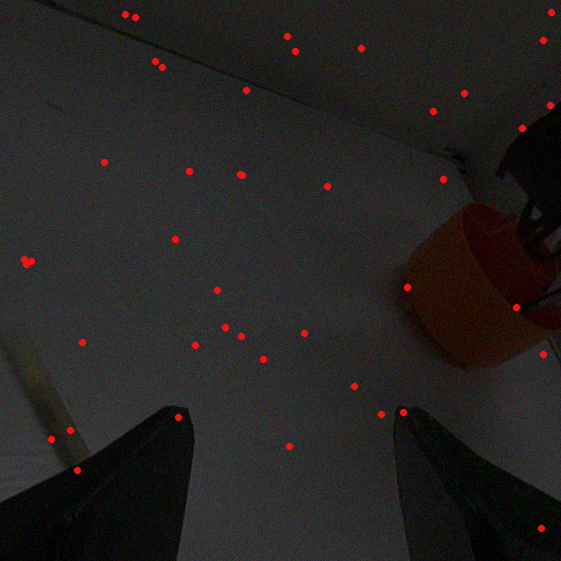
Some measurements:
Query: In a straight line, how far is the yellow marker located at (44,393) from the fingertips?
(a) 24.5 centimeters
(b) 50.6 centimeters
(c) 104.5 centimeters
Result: (a) 24.5 centimeters
